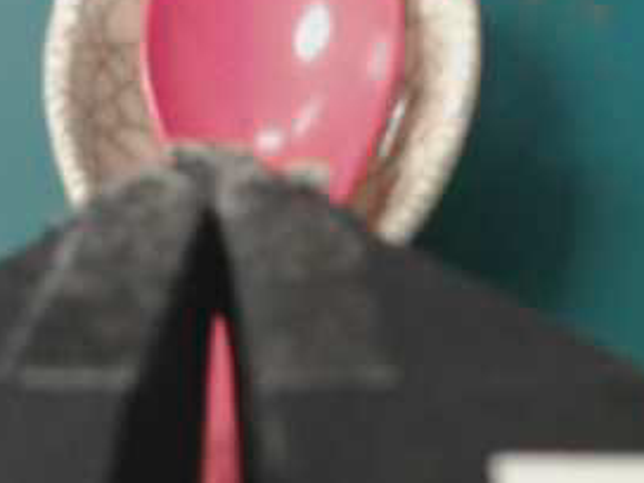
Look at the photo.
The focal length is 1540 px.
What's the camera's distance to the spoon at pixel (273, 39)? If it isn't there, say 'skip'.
~0.222 m
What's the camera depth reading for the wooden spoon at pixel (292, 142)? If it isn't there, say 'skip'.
skip
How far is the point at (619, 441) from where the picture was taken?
~0.083 m
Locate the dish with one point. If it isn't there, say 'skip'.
(84, 58)
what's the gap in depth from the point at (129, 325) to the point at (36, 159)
~0.144 m
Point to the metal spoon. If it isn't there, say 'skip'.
skip
